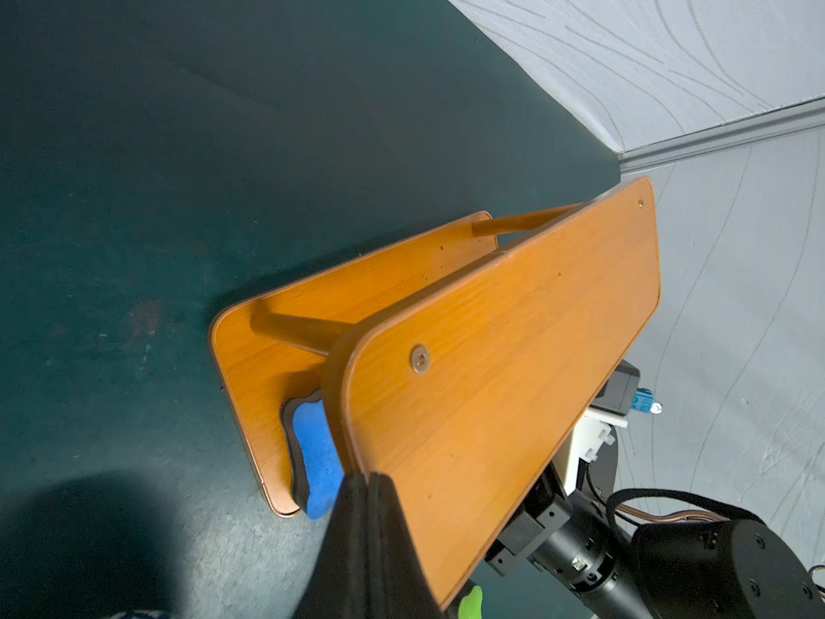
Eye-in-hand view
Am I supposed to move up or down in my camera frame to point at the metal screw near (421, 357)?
Up.
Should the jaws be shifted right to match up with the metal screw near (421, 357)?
Yes.
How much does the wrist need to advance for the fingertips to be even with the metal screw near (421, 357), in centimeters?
Approx. 1.7 centimeters.
